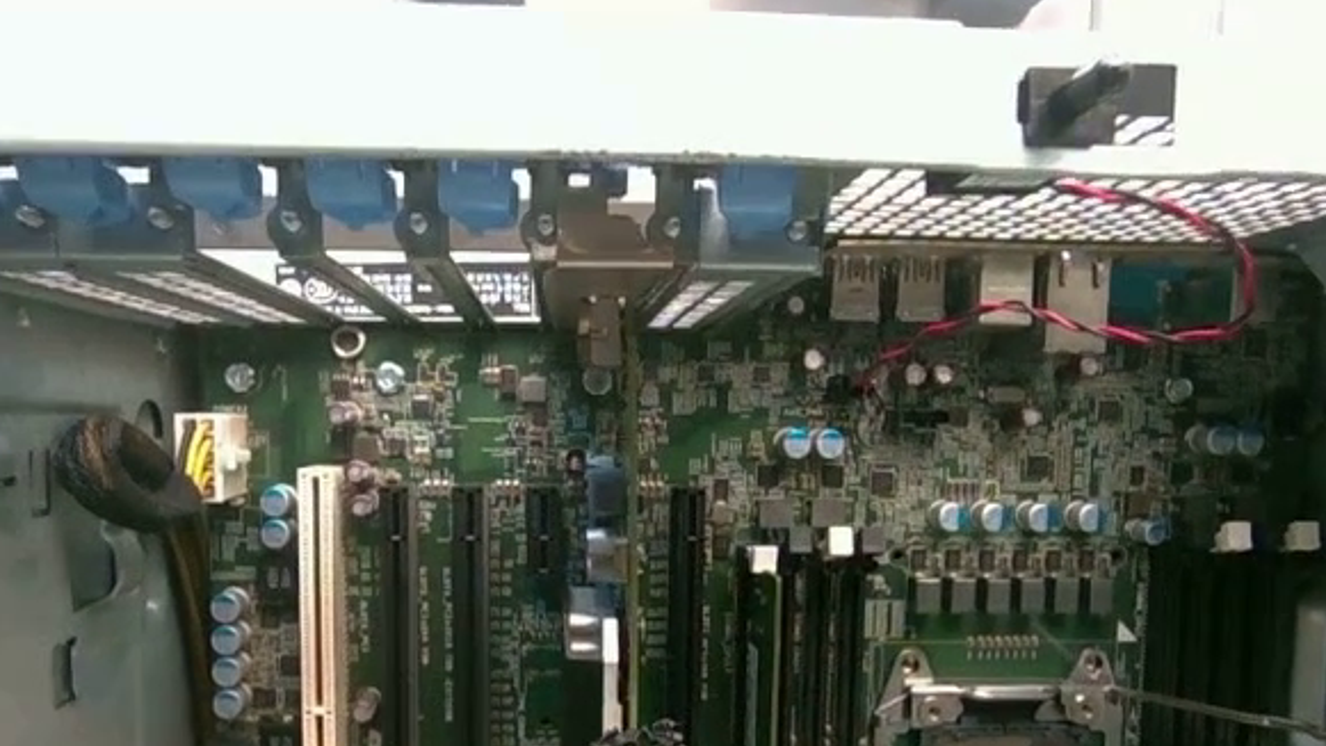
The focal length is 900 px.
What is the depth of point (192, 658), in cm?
25.3
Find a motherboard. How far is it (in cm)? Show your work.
Position in the image: (811, 548)
Edge pixels: (215, 556), (1147, 598)
Size in pixels = sqrt((1147 - 215)**2 + (598 - 556)**2) = 933 px
Real size ~ 27.3 cm
Depth = focal length * real size / size in pixels = 900 * 27.3 / 933 = 26.3 cm
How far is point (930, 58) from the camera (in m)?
0.104
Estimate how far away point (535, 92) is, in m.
0.103
